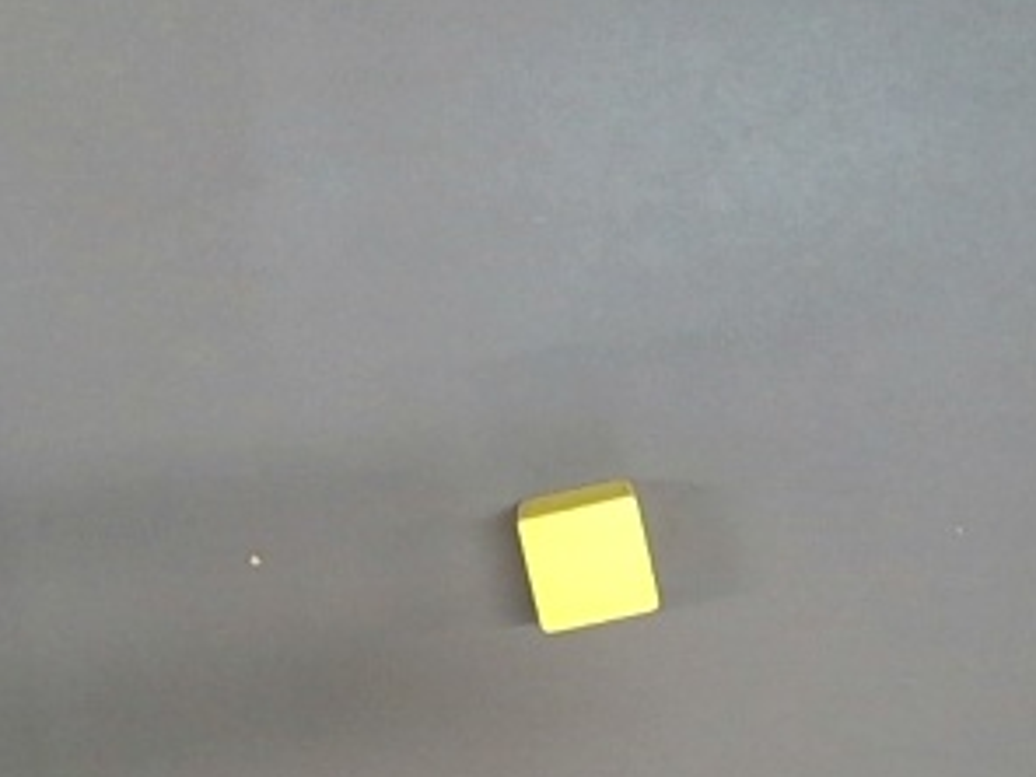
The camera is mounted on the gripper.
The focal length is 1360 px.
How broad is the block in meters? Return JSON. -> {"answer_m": 0.055}
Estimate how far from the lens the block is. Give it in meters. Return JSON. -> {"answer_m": 0.558}
